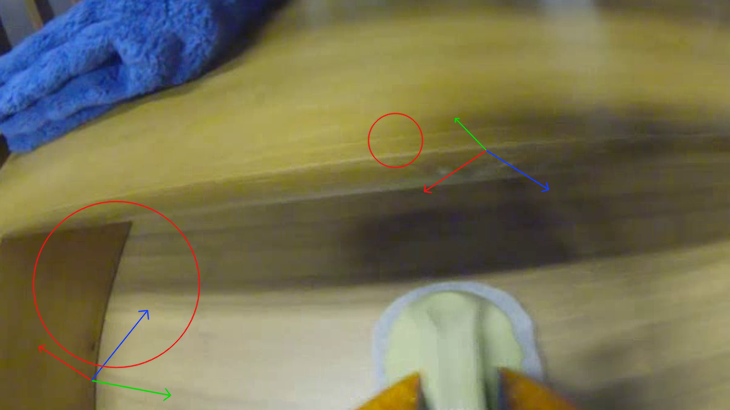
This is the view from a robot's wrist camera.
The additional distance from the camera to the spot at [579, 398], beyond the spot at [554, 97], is 28 millimeters.
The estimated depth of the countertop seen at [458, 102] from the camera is 113 millimeters.
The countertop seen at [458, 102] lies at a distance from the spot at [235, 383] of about 178 millimeters.
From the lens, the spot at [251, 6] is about 167 millimeters away.
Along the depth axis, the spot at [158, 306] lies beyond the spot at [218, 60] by 45 millimeters.
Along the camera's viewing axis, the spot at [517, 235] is 200 millimeters out.
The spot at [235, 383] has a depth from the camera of 177 millimeters.
